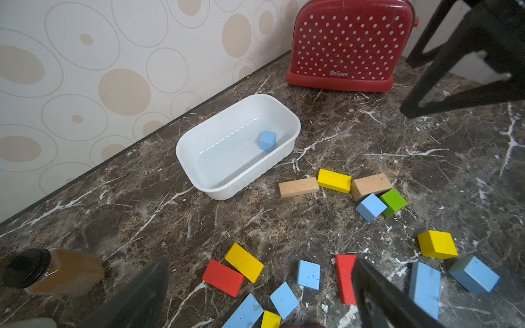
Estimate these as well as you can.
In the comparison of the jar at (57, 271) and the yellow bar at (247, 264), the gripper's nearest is the yellow bar.
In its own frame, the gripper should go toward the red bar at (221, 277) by 61 mm to the left and 189 mm down.
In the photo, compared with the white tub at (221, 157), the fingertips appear lower.
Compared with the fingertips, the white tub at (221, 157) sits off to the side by 90 mm to the left.
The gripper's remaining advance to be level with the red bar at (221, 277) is 118 mm.
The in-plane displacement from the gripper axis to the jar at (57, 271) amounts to 277 mm to the left and 148 mm down.
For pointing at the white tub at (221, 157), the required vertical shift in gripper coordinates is down.
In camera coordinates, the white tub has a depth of 425 mm.
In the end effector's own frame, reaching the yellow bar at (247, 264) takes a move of 22 mm to the left, 179 mm down and 131 mm forward.
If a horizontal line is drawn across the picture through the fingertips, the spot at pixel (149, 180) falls above it.
